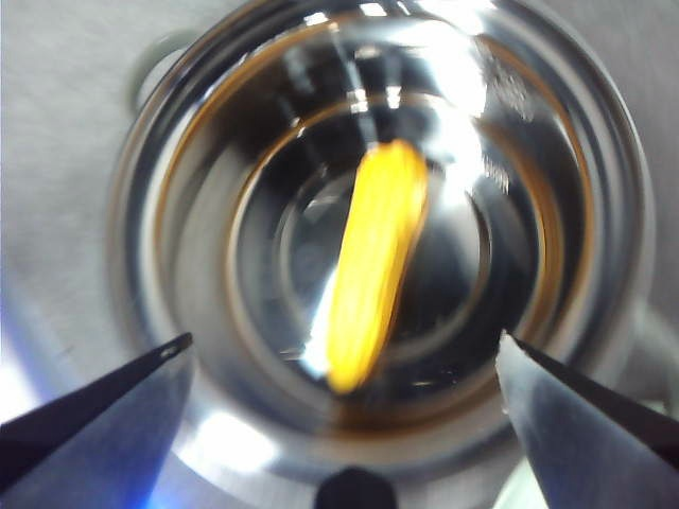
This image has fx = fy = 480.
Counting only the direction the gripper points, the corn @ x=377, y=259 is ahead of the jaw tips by 11.3 cm.
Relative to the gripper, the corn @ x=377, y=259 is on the right.
